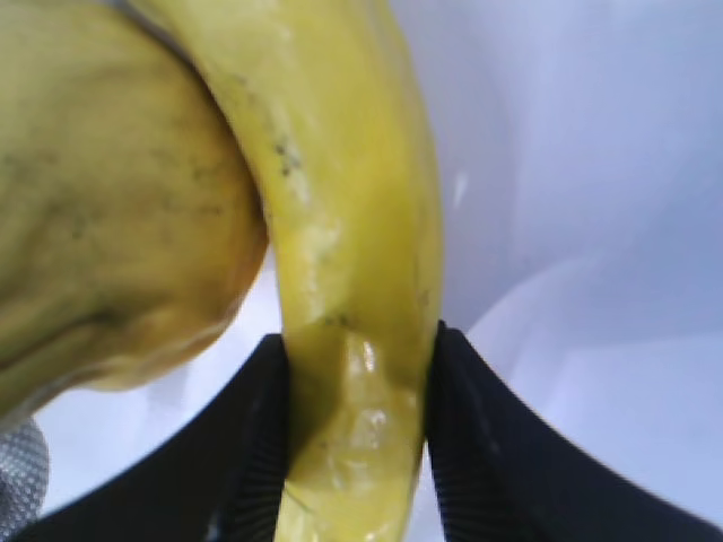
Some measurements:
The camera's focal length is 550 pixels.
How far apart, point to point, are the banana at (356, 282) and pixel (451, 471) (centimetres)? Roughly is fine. They're about 4 cm apart.
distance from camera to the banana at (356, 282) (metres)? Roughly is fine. 0.09 m, roughly.
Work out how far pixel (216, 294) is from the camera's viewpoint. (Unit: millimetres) Somewhere near 97 mm.
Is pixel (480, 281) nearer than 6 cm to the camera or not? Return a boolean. false
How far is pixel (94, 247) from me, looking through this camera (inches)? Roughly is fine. Close to 3 in.
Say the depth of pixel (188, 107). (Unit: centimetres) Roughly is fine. It's roughly 9 cm from the lens.
